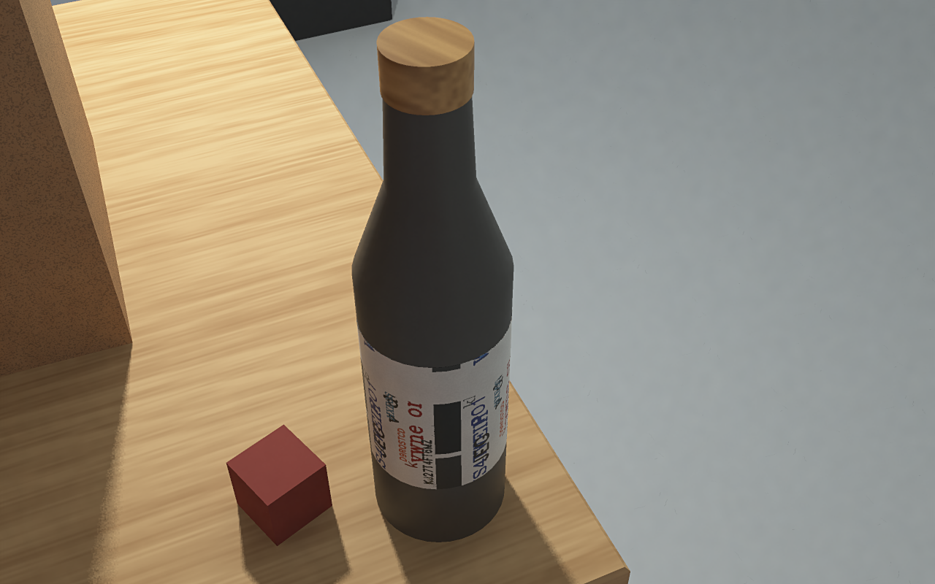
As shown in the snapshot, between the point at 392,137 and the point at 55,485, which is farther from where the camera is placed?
the point at 55,485

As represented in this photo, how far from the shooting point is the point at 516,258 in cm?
153.6

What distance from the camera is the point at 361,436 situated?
49.2 centimetres

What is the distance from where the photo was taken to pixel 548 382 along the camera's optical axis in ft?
4.445

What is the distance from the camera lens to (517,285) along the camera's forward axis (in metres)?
1.493

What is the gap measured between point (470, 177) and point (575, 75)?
1.626 m

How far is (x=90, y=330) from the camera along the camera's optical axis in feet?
1.711

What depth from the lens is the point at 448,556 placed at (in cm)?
44.4

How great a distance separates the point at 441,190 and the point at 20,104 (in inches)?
8.29

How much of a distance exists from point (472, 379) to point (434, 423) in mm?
26

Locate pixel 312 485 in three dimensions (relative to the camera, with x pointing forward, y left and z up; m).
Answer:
(0.442, 0.068, -0.084)

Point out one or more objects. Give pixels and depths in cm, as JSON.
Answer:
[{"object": "block", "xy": [280, 484], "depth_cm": 43.4}]

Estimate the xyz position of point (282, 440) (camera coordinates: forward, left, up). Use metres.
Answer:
(0.451, 0.082, -0.066)

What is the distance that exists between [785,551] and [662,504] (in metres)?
0.147

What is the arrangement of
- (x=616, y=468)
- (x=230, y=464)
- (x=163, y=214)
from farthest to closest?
1. (x=616, y=468)
2. (x=163, y=214)
3. (x=230, y=464)

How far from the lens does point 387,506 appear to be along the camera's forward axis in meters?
0.448

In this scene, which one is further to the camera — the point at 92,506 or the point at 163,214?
the point at 163,214

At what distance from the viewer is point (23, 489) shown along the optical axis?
0.470 m
